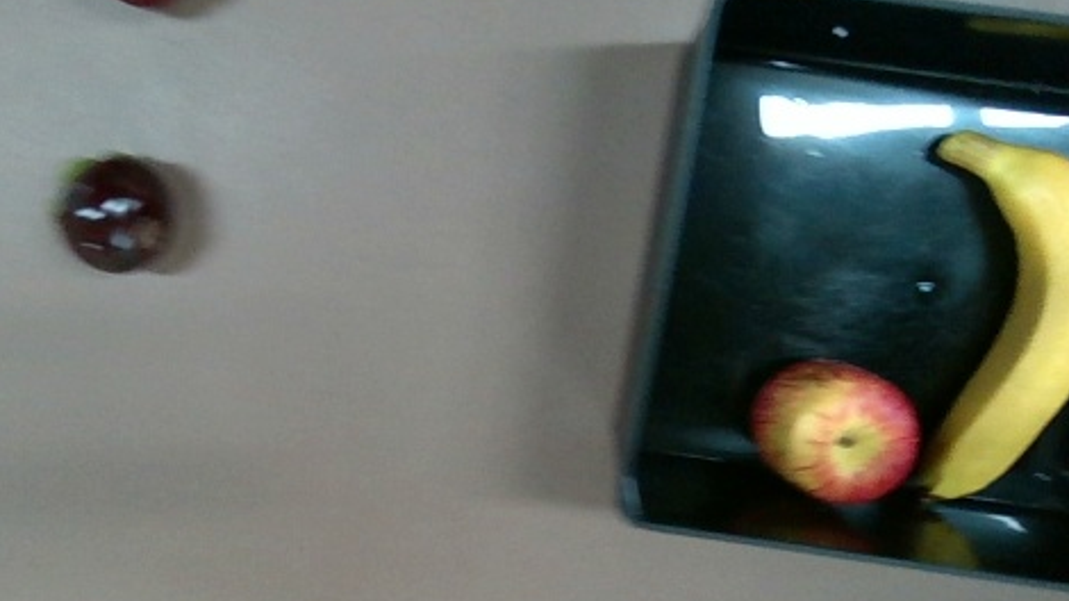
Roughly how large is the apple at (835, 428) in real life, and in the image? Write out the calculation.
Physical size ≈ 7.0 cm
Endpoints: (835, 360), (835, 501)
Size in the image = 501 - 360 = 141 px
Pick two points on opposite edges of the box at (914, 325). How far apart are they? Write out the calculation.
Physical size ≈ 24.1 cm
Endpoints: (884, 559), (956, 6)
Size in the image = sqrt((956 - 884)^2 + (559 - 6)^2) = 558 px
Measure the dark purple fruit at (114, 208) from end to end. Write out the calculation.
Physical size ≈ 5.9 cm
Endpoints: (114, 155), (114, 272)
Size in the image = 272 - 155 = 117 px
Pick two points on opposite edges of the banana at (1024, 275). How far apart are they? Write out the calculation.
Physical size ≈ 16.1 cm
Endpoints: (1011, 466), (1033, 148)
Size in the image = sqrt((1033 - 1011)^2 + (466 - 148)^2) = 319 px
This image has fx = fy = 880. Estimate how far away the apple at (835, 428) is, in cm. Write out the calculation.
Depth = focal length * physical size / size in the image = 880 * 7.0 / 141 = 43.7 cm
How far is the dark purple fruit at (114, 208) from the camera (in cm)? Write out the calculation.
Depth = focal length * physical size / size in the image = 880 * 5.9 / 117 = 44.4 cm
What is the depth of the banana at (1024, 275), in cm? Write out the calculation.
Depth = focal length * physical size / size in the image = 880 * 16.1 / 319 = 44.4 cm
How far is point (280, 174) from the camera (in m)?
0.48
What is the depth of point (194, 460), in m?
0.53
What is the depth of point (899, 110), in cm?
45.3
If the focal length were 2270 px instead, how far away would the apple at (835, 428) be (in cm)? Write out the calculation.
Depth = focal length * physical size / size in the image = 2270 * 7.0 / 141 = 112.7 cm
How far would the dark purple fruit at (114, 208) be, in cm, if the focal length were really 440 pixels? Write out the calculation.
Depth = focal length * physical size / size in the image = 440 * 5.9 / 117 = 22.2 cm
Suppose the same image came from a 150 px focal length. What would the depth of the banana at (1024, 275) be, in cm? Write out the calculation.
Depth = focal length * physical size / size in the image = 150 * 16.1 / 319 = 7.6 cm
